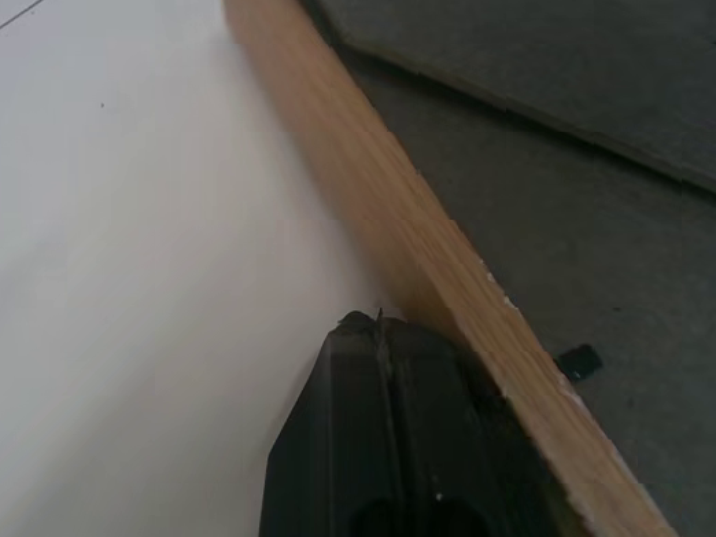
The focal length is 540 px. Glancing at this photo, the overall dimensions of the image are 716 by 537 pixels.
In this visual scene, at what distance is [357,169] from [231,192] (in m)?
0.037

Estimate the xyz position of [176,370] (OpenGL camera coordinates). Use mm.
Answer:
(-35, -20, -102)

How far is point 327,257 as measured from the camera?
11.5cm

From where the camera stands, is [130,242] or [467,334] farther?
[130,242]

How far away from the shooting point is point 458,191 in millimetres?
107

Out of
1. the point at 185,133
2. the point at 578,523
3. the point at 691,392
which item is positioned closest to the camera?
the point at 578,523

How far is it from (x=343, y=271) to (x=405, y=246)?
0.027 m

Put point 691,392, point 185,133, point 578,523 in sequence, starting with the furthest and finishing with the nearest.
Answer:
point 185,133, point 691,392, point 578,523

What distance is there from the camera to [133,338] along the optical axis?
10.4cm

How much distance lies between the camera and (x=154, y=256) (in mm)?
114

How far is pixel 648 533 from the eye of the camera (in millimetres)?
69

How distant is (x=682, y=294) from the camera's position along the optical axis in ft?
0.351

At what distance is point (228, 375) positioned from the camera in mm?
102

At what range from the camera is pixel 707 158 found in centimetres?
12.2

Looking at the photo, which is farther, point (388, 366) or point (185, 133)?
point (185, 133)

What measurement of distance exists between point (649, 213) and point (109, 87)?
0.132 m

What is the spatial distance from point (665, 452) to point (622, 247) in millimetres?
39

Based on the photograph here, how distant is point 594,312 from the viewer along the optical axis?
99mm

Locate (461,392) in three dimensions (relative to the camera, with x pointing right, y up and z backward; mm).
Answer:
(13, -16, -71)

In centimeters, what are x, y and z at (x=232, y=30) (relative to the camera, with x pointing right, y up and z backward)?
(-3.2, 6.1, -13.9)

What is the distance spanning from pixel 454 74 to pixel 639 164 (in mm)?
47
